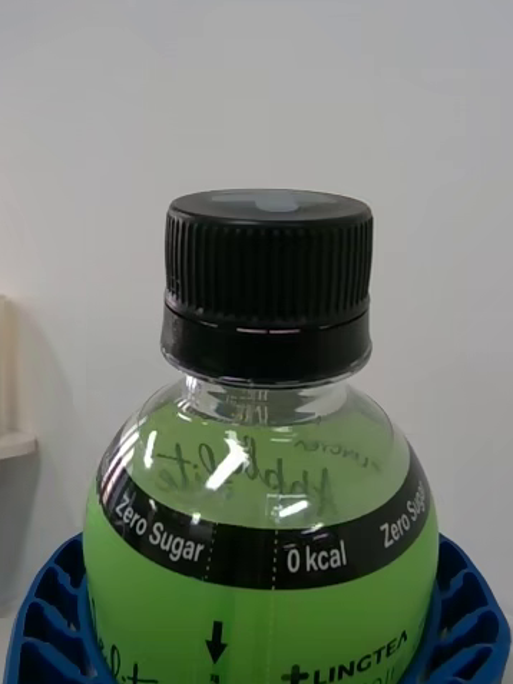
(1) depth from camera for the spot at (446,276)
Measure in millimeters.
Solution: Roughly 407mm
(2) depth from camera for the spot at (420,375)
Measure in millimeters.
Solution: Roughly 423mm
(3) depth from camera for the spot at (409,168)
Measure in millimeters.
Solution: Roughly 421mm
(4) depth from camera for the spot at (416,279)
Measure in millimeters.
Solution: Roughly 422mm
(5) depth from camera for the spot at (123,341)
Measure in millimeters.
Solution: Roughly 700mm
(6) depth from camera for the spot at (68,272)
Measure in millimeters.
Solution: Roughly 771mm
